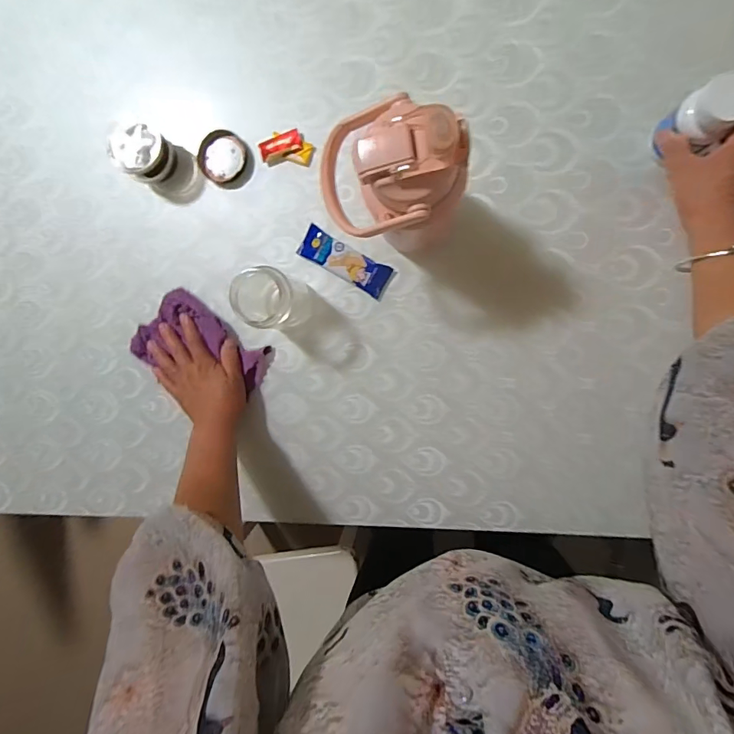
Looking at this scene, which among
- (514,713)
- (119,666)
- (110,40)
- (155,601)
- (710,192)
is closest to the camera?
(514,713)

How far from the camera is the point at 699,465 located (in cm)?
29.6

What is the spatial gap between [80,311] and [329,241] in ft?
1.24

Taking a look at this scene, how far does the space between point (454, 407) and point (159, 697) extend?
41.0 centimetres

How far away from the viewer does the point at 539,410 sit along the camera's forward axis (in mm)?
558

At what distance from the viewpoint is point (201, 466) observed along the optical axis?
500 millimetres

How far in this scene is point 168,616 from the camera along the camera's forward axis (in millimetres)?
354

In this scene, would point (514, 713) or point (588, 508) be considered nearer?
point (514, 713)

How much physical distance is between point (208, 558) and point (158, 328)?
355 millimetres

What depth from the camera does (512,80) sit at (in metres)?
0.52

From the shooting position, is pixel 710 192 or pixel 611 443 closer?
pixel 710 192

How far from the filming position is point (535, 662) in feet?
0.83

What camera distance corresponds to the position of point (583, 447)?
557 millimetres

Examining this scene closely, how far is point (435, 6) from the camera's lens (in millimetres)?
528

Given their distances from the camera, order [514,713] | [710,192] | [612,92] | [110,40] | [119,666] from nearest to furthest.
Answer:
[514,713] → [119,666] → [710,192] → [612,92] → [110,40]

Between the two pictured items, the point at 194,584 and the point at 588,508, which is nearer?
the point at 194,584

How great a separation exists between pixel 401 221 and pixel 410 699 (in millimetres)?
347

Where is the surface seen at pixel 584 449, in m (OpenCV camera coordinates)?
(0.273, 0.103, 0.557)

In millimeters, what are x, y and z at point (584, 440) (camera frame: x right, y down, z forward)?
(273, 92, 557)

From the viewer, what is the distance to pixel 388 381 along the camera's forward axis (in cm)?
57.9

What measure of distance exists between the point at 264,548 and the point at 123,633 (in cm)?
99.5

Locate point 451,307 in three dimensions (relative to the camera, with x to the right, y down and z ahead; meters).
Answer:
(0.106, -0.075, 0.557)

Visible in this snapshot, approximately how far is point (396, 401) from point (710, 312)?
0.34 meters
